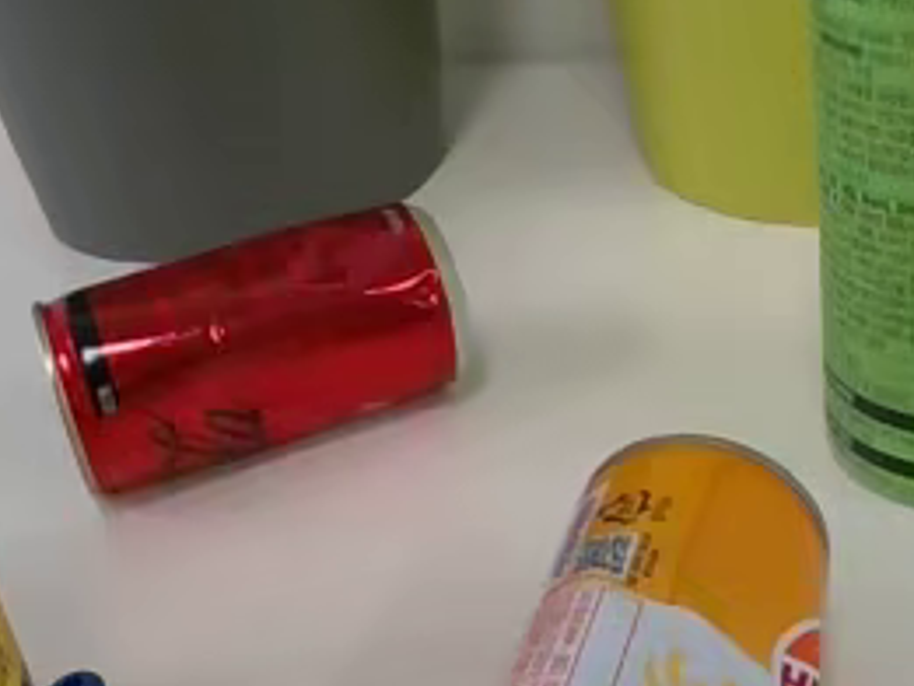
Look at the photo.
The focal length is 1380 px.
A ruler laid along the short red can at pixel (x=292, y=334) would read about 0.10m.
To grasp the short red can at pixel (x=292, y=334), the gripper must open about 0.05m.
